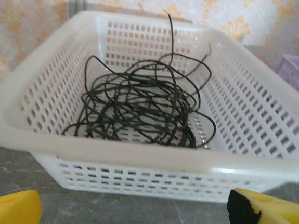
Looking down the gripper's axis, how far ahead of the tips is the white perforated plastic basket seen at (123, 174)? Report lengths in metres.
Answer: 0.05
Is the pointing axis of your fingers within 0.014 meters of the white perforated plastic basket seen at (123, 174)? (Y/N)
Answer: N
